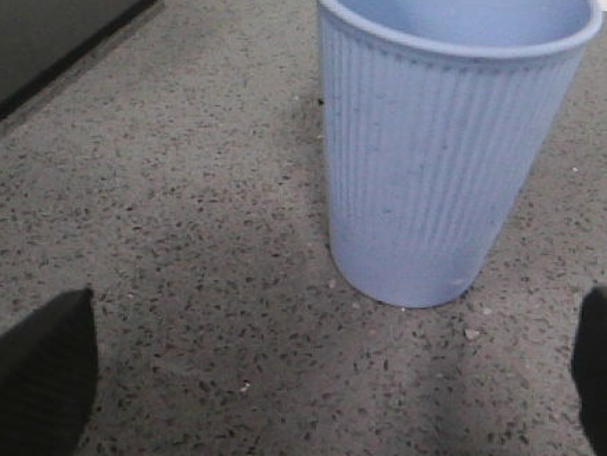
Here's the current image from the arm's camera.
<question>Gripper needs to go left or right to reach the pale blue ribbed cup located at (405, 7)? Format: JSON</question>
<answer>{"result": "right"}</answer>
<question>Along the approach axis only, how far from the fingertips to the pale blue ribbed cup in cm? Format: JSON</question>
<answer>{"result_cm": 13.2}</answer>
